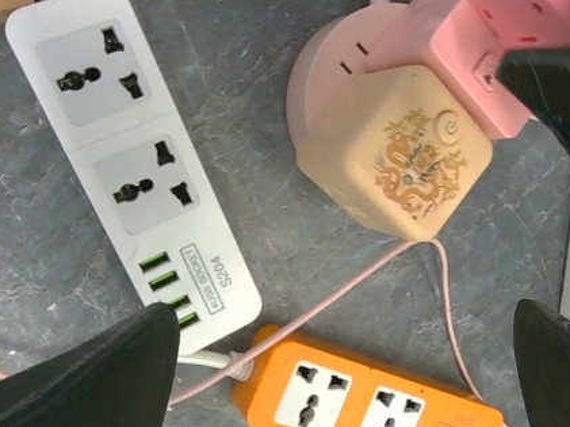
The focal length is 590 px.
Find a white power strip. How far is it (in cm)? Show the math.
Position in the image: (76, 37)
Edge pixels: (86, 190), (190, 138)
Apparent span = sqrt((190 - 86)**2 + (190 - 138)**2) = 116 px
Real span ~ 4.8 cm
Distance = focal length * real span / apparent span = 590 * 4.8 / 116 = 24.4 cm
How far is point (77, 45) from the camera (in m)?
0.23
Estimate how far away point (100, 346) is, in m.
0.11
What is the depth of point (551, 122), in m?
0.19
